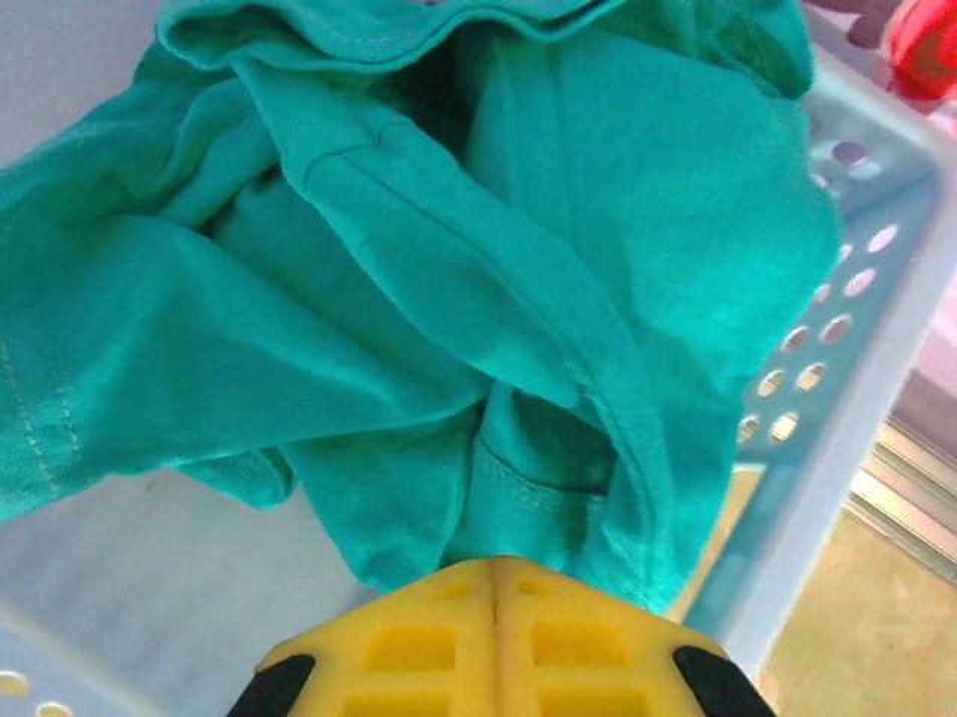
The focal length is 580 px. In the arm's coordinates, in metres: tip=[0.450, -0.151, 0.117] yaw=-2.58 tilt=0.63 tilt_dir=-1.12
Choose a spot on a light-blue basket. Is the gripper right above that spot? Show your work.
Light-blue basket: pixel (853, 344)
Going straight down, the gripper lands at: (479, 554)
Offset right in the image ≈ 0.089 m
Offset up in the image ≈ 0.046 m
Image right, in the arm's axes = (cos(yaw), sin(yaw)) = (cos(-2.58), sin(-2.58)) = (-0.846, -0.533)
Image up, in the arm's axes = (-sin(yaw), cos(yaw)) = (0.533, -0.846)
Move = offset right * image right + offset up * image up = 0.089 * (-0.846, -0.533) + 0.046 * (0.533, -0.846) = (-0.051, -0.086) m
New position = tip + move = (0.450, -0.151) + (-0.051, -0.086) = (0.399, -0.237) m
Distance to move = sqrt((-0.051)^2 + (-0.086)^2) = 0.100 m
Lined up (within 0.02 m)? 0.100 >= 0.02, so no
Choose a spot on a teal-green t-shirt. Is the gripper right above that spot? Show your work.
Teal-green t-shirt: pixel (449, 269)
Going straight down, the gripper lands at: (479, 554)
Offset right in the image ≈ -0.006 m
Offset up in the image ≈ 0.052 m
Image right, in the arm's axes = (cos(yaw), sin(yaw)) = (cos(-2.58), sin(-2.58)) = (-0.846, -0.533)
Image up, in the arm's axes = (-sin(yaw), cos(yaw)) = (0.533, -0.846)
Move = offset right * image right + offset up * image up = -0.006 * (-0.846, -0.533) + 0.052 * (0.533, -0.846) = (0.033, -0.041) m
New position = tip + move = (0.450, -0.151) + (0.033, -0.041) = (0.483, -0.192) m
Distance to move = sqrt(0.033^2 + (-0.041)^2) = 0.053 m
Lined up (within 0.02 m)? 0.053 >= 0.02, so no
